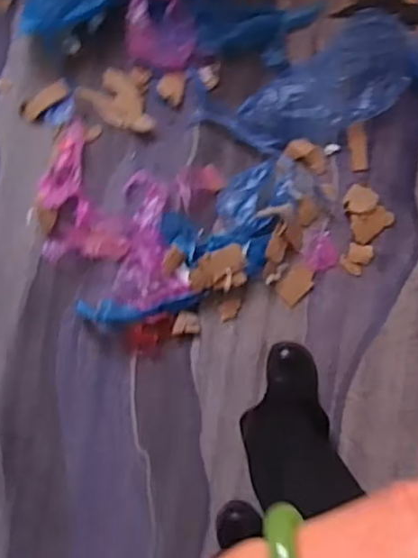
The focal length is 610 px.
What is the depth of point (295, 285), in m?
1.249
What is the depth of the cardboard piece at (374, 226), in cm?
123.0
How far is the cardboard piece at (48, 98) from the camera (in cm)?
128.1
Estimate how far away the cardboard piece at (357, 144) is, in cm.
124.2
